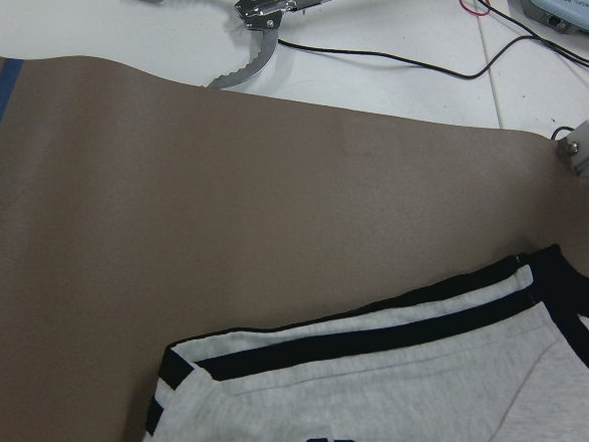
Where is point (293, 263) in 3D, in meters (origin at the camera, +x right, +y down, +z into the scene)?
(-0.001, 0.023, 0.257)

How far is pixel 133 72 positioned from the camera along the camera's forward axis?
0.285m

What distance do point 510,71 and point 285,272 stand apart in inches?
16.17

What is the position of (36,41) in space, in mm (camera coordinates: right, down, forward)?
(-229, -159, 413)

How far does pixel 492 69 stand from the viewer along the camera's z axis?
0.514 metres

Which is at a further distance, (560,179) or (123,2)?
(123,2)

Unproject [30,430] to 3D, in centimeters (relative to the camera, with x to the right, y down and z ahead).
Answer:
(-11.3, 8.9, 20.0)

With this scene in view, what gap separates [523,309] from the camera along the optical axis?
0.884 feet

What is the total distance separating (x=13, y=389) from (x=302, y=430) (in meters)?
0.127

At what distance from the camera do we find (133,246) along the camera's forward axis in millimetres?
243

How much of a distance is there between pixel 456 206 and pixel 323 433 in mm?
164

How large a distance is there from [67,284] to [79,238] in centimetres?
2.4

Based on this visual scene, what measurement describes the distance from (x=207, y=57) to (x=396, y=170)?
23.9 centimetres

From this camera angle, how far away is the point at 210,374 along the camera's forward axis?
220 millimetres

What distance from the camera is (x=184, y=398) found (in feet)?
0.645

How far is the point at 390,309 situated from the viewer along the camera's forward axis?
0.252 metres

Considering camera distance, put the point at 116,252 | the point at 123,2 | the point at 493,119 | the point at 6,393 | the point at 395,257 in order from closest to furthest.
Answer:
the point at 6,393 → the point at 116,252 → the point at 395,257 → the point at 123,2 → the point at 493,119

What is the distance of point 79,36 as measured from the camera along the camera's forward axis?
0.424 metres

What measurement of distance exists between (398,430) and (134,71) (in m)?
0.250

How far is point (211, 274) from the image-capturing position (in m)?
0.245

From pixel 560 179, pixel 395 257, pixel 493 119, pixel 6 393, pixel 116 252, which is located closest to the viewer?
pixel 6 393

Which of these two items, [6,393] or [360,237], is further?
[360,237]

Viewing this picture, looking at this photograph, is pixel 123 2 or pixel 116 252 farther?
pixel 123 2
